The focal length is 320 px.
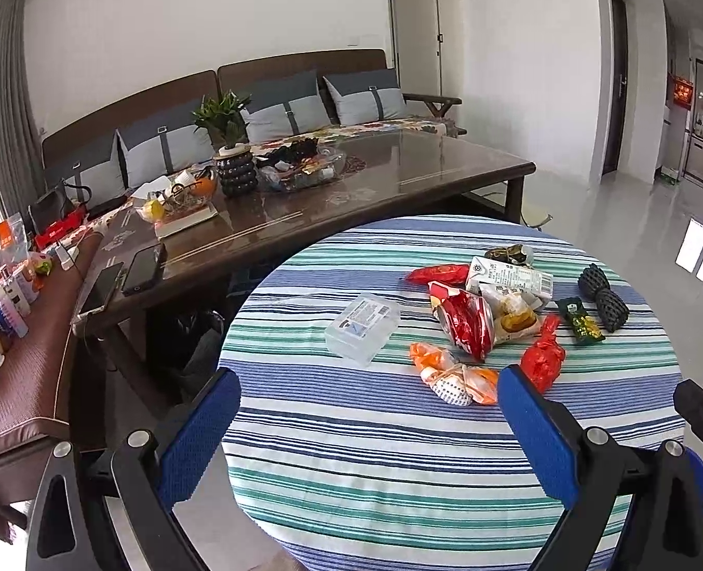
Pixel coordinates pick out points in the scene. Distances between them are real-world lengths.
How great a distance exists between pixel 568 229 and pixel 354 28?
210.2 centimetres

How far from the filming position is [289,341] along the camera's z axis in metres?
0.410

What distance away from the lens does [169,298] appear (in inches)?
20.51

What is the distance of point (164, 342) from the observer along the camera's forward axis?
75.8 cm

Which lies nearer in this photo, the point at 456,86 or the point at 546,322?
the point at 546,322

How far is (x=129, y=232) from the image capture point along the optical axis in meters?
0.747

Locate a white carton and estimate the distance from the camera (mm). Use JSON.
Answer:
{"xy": [511, 276], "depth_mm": 385}

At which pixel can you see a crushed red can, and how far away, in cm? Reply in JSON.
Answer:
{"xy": [467, 321], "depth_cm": 34.2}

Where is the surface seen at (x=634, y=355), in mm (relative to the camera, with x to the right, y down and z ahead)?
(388, 99, 302)

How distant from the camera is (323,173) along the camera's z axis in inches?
30.49

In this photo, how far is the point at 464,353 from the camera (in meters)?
0.363

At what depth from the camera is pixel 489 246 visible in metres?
0.551

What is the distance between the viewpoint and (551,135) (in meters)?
2.063

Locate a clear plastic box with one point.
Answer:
[363, 330]

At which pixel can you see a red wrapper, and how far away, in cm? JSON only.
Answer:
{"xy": [544, 357], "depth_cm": 29.7}

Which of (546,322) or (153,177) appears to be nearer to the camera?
(546,322)

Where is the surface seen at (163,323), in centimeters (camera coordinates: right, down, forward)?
(-53.9, 10.9, 79.5)

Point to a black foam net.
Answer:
(604, 297)

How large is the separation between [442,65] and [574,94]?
144.2 cm

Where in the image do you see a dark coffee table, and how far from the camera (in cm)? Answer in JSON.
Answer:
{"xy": [319, 196], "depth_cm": 73.6}

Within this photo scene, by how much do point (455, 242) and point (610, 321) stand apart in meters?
0.320

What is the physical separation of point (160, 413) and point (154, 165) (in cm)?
146.4

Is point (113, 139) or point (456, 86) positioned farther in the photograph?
point (456, 86)
